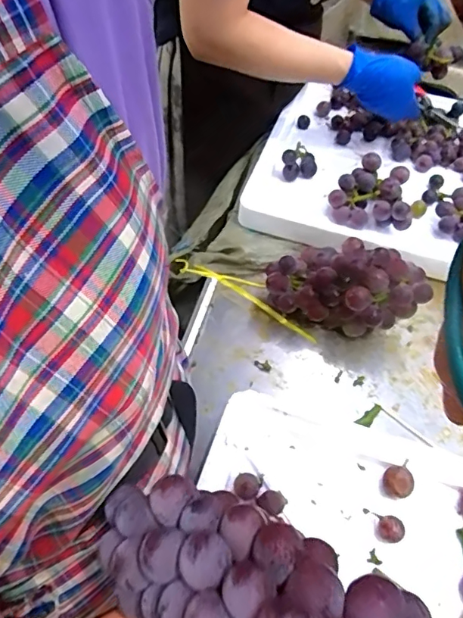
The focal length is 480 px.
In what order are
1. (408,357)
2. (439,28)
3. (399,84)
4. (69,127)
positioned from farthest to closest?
(439,28) → (399,84) → (408,357) → (69,127)

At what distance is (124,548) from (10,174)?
190 mm

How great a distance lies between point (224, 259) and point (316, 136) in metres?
0.349

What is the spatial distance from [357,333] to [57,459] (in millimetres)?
417

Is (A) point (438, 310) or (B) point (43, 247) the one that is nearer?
(B) point (43, 247)

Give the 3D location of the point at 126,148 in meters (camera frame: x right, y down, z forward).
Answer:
(-0.051, -0.078, 0.236)

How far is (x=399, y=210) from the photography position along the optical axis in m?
0.647

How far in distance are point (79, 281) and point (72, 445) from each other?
8.2 centimetres

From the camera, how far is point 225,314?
0.605 metres

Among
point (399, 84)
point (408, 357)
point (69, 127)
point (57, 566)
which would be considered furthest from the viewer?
point (399, 84)

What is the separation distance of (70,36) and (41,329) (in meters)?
0.121

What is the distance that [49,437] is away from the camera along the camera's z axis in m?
0.226

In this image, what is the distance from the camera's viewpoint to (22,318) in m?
0.203

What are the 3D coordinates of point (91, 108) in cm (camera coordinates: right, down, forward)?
(-6.1, -8.7, 21.1)

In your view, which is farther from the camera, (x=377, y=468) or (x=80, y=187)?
(x=377, y=468)

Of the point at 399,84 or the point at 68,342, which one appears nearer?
the point at 68,342

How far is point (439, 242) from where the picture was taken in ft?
2.262

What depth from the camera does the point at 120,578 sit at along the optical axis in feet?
0.805

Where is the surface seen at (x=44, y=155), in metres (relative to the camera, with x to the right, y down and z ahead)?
(-0.076, -0.063, 0.198)

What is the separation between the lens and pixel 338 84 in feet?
2.275

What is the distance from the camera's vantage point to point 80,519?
10.97 inches

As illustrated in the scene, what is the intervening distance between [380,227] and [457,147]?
0.262 metres

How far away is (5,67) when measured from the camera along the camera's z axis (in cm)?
17.9
